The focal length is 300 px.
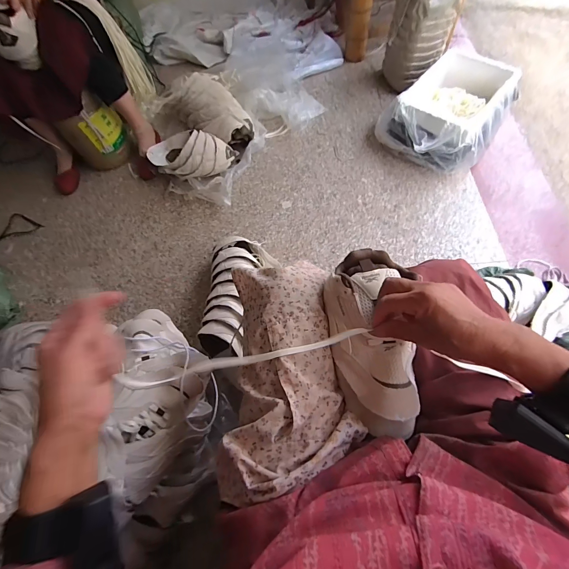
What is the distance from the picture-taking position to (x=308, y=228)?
38.66 inches

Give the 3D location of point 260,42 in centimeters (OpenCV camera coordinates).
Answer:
(-11.4, -112.7, 141.7)

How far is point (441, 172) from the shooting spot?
1.028 metres

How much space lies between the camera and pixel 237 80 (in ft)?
4.153

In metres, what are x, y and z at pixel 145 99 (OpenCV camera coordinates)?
(-0.557, -0.741, 1.216)

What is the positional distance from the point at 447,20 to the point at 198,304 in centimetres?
124.5

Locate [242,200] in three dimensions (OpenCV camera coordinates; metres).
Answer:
(-0.144, -0.291, 1.054)

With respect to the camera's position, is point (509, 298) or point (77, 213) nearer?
point (509, 298)

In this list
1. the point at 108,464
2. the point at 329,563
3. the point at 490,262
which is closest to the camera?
the point at 329,563

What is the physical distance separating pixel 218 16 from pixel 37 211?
133.6 centimetres

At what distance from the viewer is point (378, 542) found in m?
0.199

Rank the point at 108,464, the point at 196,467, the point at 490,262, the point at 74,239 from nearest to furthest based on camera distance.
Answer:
1. the point at 108,464
2. the point at 196,467
3. the point at 490,262
4. the point at 74,239

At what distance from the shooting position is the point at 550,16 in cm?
148.7

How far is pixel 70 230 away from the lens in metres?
1.054

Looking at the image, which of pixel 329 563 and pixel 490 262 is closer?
pixel 329 563

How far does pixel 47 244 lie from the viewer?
1029 mm

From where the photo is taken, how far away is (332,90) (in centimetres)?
127.7

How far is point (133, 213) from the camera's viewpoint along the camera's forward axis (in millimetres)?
1068

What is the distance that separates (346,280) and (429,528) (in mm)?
248

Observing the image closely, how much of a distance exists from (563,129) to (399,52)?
0.682 m

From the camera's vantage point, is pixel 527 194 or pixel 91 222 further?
pixel 91 222

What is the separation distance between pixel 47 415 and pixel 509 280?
0.877 m

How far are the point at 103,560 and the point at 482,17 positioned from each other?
2227 millimetres
